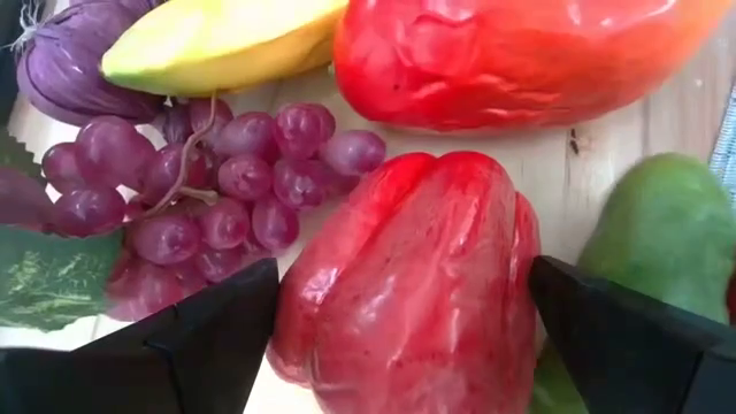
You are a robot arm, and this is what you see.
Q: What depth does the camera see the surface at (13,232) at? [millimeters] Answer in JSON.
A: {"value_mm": 93}
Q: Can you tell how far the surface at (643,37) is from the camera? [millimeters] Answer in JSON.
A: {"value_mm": 98}
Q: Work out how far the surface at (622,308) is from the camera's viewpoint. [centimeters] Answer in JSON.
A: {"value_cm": 7}
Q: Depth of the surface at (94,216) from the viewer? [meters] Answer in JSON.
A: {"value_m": 0.10}
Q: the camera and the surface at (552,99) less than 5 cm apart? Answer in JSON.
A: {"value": false}
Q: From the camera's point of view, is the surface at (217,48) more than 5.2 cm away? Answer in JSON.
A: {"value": true}
